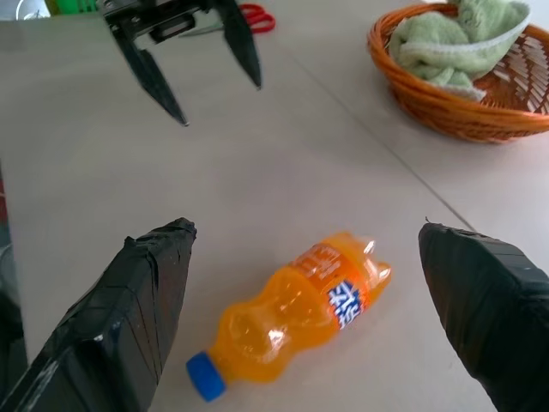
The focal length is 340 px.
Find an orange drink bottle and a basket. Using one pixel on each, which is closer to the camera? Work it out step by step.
Orange drink bottle: at (319, 292), depth ≈ 21.5 cm
Basket: at (511, 113), depth ≈ 33.3 cm
Compare the depths: 21.5 < 33.3
Closer to the camera: orange drink bottle
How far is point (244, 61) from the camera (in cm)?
26.5
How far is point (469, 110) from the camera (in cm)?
34.1
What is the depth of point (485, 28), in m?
0.443
